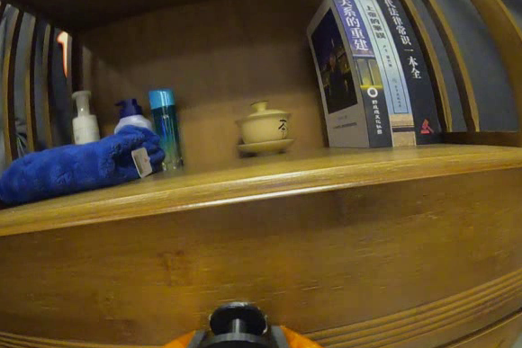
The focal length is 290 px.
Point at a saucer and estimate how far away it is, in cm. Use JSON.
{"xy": [266, 147], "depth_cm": 42.6}
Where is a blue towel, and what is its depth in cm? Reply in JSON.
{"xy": [67, 169], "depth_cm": 26.7}
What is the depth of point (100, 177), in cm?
27.1
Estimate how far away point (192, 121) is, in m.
0.51
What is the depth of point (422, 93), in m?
0.28
